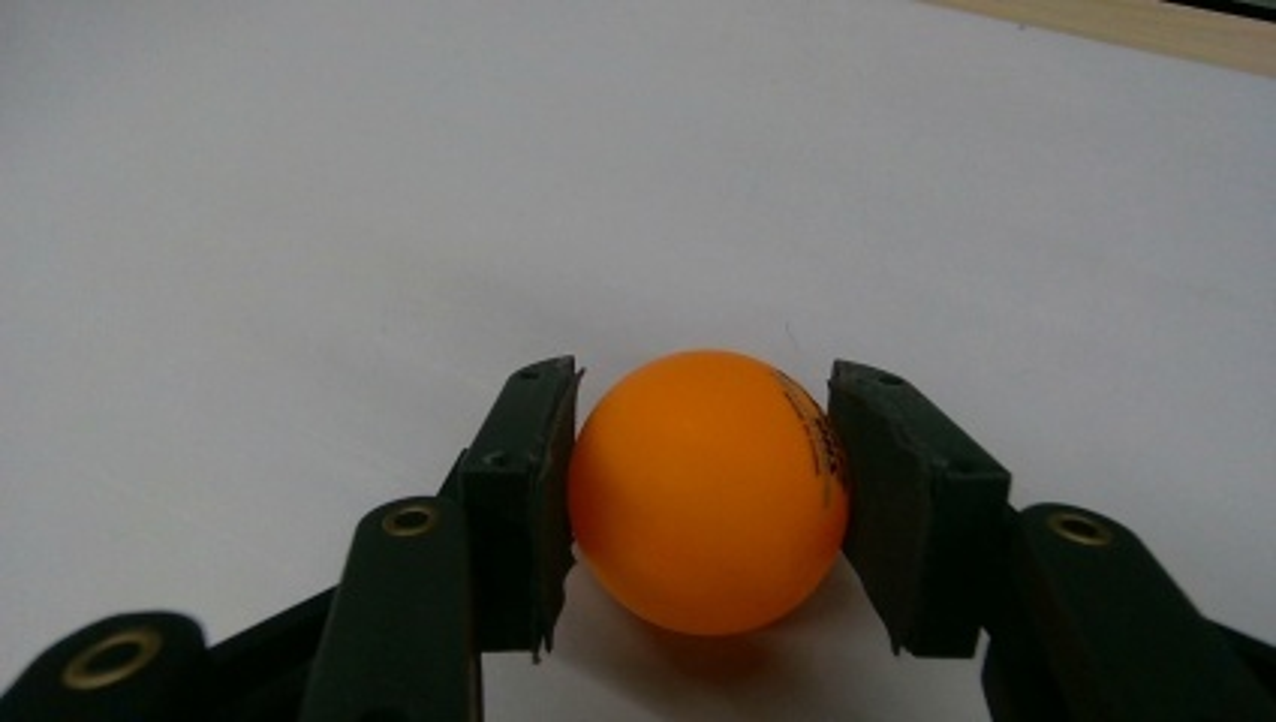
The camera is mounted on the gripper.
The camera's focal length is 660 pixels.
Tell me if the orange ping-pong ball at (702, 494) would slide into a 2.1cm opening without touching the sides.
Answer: no
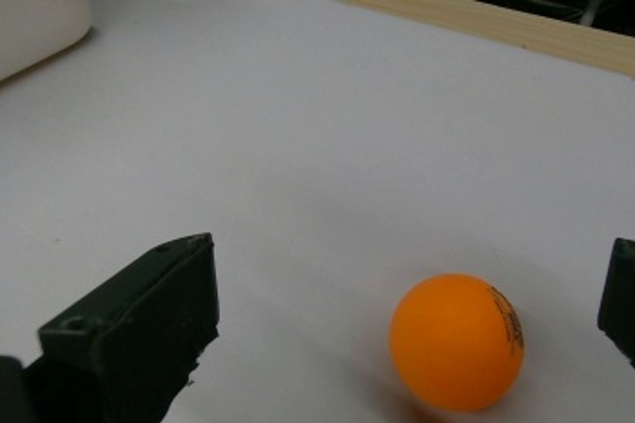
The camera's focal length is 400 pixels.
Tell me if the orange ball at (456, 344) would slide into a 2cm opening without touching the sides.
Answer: no
